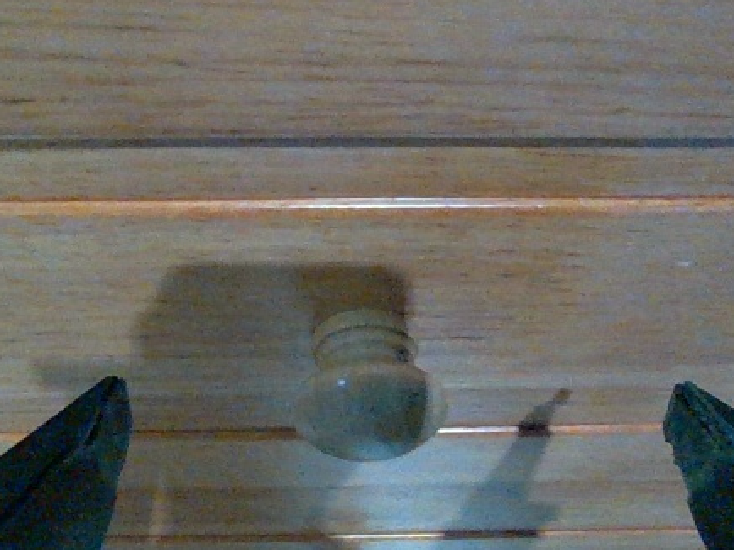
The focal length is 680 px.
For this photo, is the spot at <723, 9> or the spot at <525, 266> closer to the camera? The spot at <723, 9>
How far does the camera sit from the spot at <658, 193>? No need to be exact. 9 cm
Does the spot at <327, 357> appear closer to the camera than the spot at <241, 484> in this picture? Yes
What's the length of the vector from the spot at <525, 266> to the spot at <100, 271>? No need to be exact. 6 cm
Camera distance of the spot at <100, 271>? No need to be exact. 10 cm
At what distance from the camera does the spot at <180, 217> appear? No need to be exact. 9 cm
